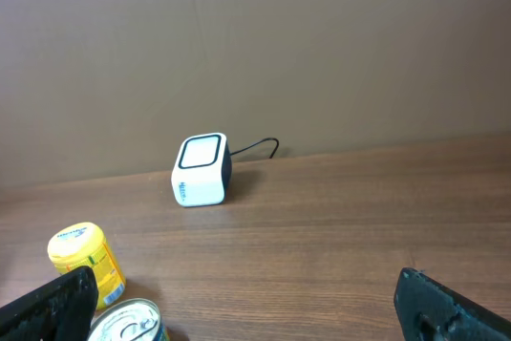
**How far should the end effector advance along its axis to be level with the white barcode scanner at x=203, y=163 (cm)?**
About 40.9 centimetres

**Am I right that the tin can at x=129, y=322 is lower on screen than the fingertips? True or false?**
True

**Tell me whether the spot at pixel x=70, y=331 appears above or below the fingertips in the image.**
Below

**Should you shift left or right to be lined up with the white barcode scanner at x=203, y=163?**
Left

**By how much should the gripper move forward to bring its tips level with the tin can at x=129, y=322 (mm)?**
About 134 millimetres

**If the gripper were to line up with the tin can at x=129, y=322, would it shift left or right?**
Left

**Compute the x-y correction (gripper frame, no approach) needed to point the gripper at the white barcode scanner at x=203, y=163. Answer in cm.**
7.5 centimetres left / 14.1 centimetres down

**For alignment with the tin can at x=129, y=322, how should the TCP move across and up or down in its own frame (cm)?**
11.3 centimetres left / 18.6 centimetres down

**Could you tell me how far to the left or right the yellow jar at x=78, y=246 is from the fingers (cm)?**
18.2 centimetres left

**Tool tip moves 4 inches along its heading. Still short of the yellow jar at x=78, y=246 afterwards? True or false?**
True

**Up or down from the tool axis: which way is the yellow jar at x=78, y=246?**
Down

